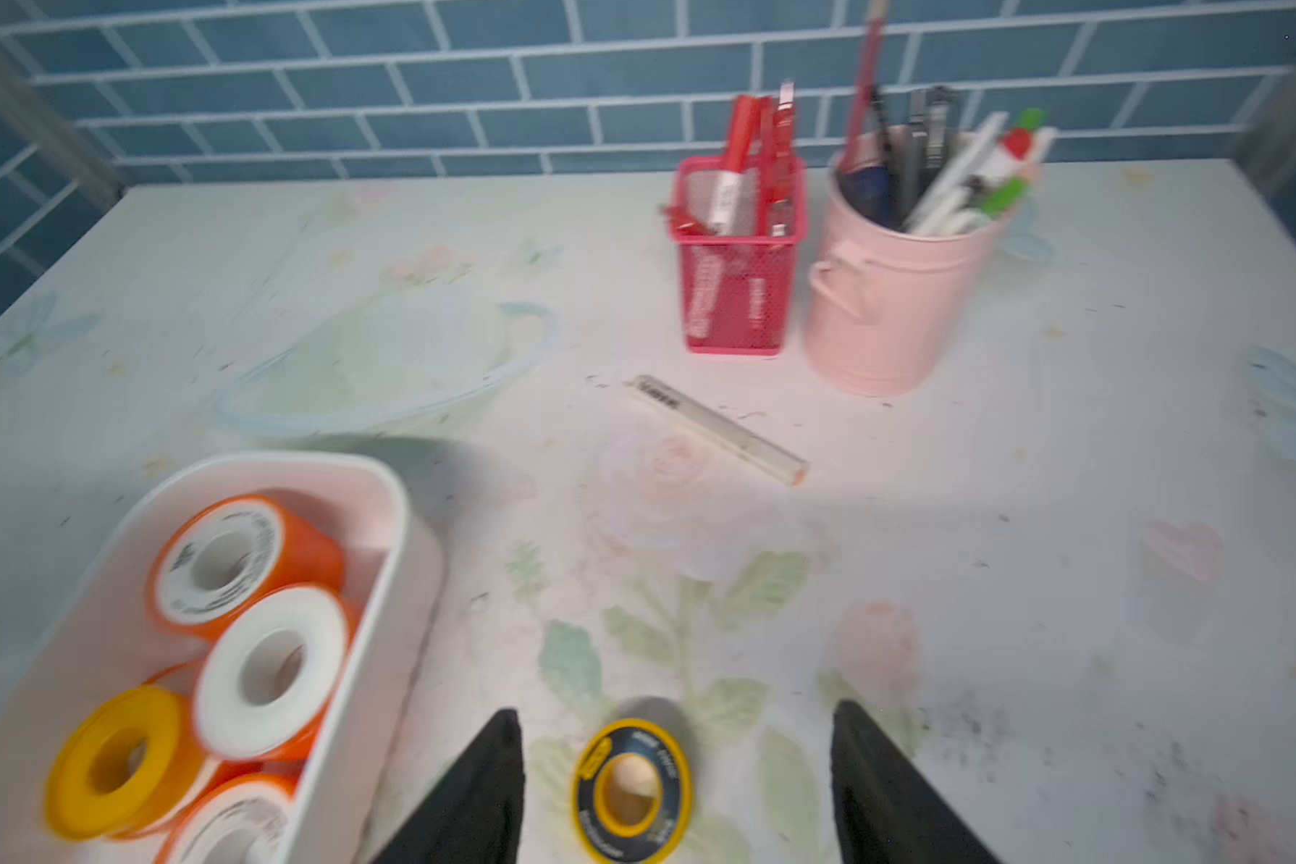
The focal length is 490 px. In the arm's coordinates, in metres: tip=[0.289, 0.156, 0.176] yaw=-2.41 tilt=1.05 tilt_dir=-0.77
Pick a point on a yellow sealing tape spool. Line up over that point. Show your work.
Yellow sealing tape spool: pixel (128, 765)
Where the gripper would land: (709, 762)
Gap right in the picture ~ -0.279 m
Gap up in the picture ~ -0.004 m
Picture right, in the arm's axes = (cos(yaw), sin(yaw)) = (cos(-2.41), sin(-2.41)) = (-0.744, -0.668)
Picture up, in the arm's axes = (-sin(yaw), cos(yaw)) = (0.668, -0.744)
Move = gap right * picture right + gap up * picture up = -0.279 * (-0.744, -0.668) + (-0.004) * (0.668, -0.744) = (0.205, 0.189) m
New position = tip + move = (0.289, 0.156) + (0.205, 0.189) = (0.494, 0.345) m
Length of the move = sqrt(0.205**2 + 0.189**2) = 0.279 m
Lined up to begin with (within 0.02 m)? 0.279 >= 0.02, so no
